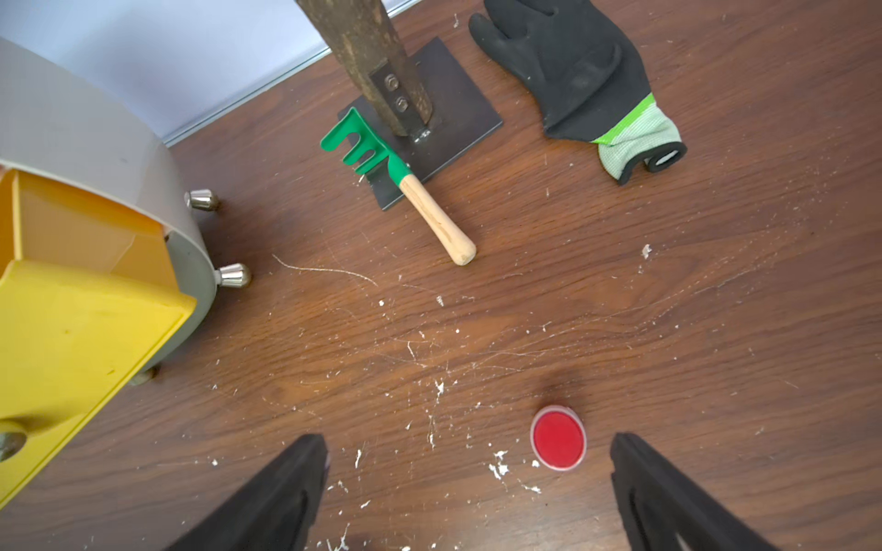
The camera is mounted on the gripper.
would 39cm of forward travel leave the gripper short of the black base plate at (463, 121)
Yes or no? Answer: no
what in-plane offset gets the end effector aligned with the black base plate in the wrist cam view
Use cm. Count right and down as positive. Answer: [0.9, -8.0]
